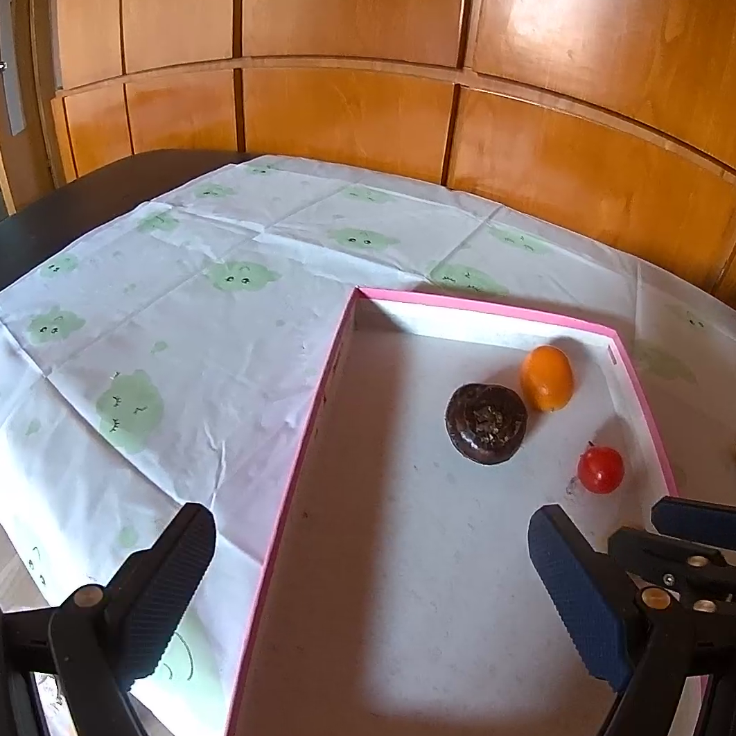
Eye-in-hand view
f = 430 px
- After a horizontal flip of the picture, would the red tomato at [601, 469] sit further to the right or left than the dark brown round fruit at [486, 423]?
- Left.
- Seen from the camera, which direction should I sweep my arm to get from the red tomato at [601, 469] over to the dark brown round fruit at [486, 423]: left or right?
- Left.
